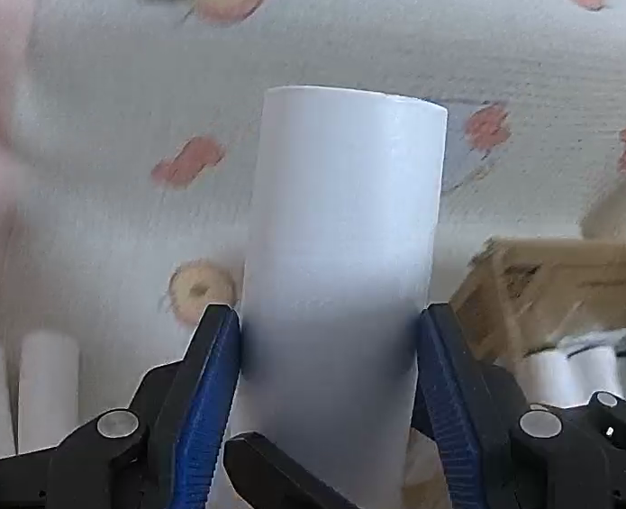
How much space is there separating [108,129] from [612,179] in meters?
0.444

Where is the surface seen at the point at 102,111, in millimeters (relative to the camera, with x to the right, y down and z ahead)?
(-141, -91, 340)

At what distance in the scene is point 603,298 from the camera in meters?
0.310

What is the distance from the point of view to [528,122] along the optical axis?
0.399 meters

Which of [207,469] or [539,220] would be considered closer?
[207,469]

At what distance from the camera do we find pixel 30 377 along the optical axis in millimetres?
341

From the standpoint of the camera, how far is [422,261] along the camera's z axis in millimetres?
127

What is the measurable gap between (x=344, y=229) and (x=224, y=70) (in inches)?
9.68

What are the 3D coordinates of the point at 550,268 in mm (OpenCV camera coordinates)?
(128, 10, 280)

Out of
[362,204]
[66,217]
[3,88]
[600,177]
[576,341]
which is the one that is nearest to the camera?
[362,204]

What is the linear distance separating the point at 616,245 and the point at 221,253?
1.007 ft

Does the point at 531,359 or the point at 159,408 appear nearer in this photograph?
the point at 159,408

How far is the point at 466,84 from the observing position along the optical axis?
36.2 centimetres

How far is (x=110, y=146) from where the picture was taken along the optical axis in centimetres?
36.9

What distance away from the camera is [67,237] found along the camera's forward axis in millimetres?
425

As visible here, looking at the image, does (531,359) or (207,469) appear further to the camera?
(531,359)

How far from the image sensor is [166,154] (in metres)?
0.385

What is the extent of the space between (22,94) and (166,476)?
0.319 metres

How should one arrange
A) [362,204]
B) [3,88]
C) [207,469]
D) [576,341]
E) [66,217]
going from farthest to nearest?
1. [66,217]
2. [576,341]
3. [3,88]
4. [362,204]
5. [207,469]

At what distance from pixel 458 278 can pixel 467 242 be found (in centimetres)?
4.1

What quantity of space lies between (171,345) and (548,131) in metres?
0.342

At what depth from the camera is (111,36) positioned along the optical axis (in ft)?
0.959

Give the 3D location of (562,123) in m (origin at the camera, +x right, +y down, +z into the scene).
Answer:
(0.201, -0.101, 0.404)
